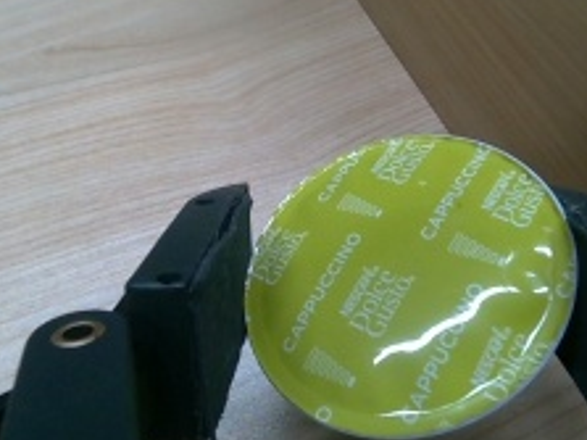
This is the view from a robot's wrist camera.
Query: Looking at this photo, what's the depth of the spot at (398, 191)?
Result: 8.5 centimetres
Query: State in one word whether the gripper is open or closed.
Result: Open
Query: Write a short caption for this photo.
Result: Gripper holding a green cappuccino capsule
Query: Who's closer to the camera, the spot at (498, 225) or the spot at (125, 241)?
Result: the spot at (498, 225)
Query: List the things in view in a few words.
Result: Coffee capsule, black gripper jaws, wooden surface
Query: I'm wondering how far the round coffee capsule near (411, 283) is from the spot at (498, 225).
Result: 1.5 centimetres
